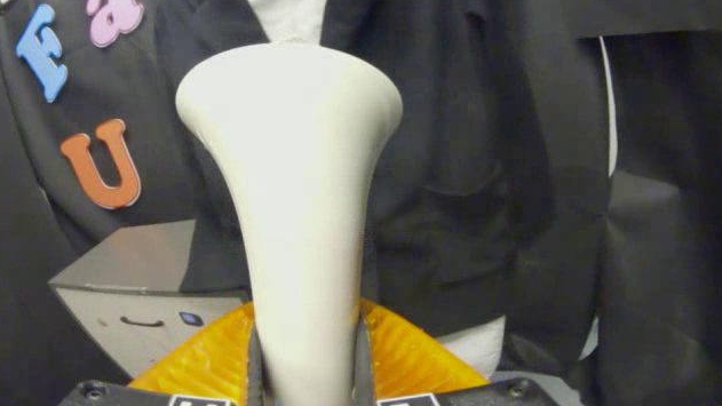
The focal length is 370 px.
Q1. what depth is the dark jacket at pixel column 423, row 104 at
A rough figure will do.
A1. roughly 38 cm

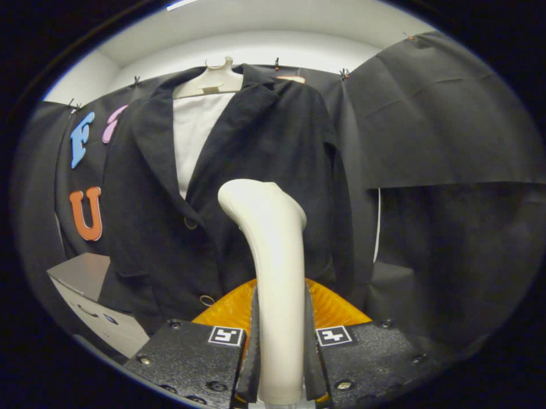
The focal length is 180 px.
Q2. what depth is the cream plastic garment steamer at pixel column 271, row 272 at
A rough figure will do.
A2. roughly 11 cm

